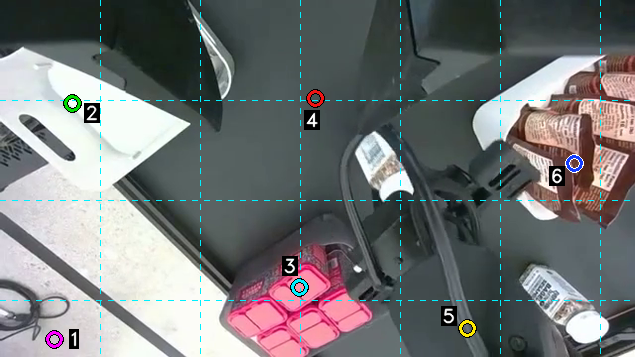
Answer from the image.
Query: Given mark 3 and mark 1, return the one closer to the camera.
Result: mark 3
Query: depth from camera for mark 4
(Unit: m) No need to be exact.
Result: approx. 0.38 m
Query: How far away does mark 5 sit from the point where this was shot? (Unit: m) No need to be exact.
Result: approx. 0.14 m
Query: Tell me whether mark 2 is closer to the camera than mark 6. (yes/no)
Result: no
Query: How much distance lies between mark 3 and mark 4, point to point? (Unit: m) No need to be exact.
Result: approx. 0.22 m
